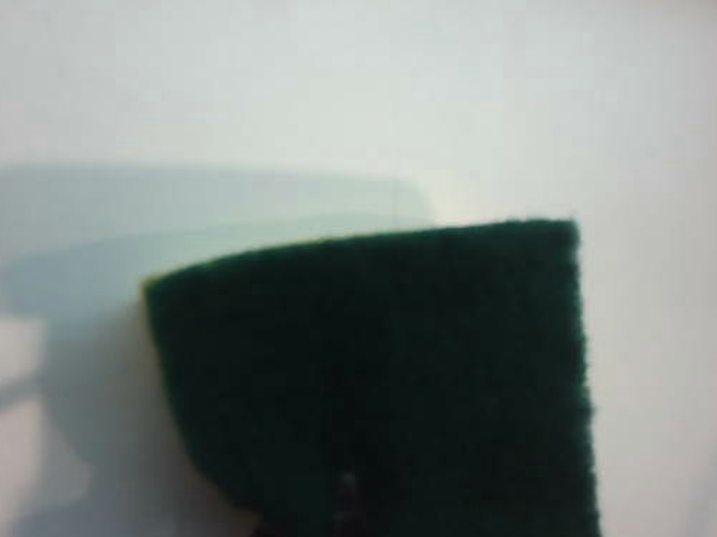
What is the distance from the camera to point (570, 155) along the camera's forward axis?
0.146m

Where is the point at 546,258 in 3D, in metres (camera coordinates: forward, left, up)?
(0.101, -0.030, 0.002)

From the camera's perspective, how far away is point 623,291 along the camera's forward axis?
149 millimetres

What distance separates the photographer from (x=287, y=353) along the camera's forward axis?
9.2cm

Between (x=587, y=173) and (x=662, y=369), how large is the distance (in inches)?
1.96

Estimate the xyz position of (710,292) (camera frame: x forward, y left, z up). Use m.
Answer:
(0.160, -0.088, -0.006)

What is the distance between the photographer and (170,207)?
0.368 ft

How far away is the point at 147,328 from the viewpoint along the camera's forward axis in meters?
0.110

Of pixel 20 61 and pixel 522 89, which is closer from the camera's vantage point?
pixel 20 61

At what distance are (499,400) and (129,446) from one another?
6.0cm

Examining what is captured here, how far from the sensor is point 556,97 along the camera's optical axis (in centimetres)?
14.6

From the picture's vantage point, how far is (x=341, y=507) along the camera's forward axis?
91 millimetres

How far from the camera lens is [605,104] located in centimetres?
15.1

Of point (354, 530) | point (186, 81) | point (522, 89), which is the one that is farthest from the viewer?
point (522, 89)

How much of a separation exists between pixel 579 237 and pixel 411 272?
2.73 inches

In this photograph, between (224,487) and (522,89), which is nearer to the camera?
(224,487)

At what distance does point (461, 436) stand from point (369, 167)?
57 mm
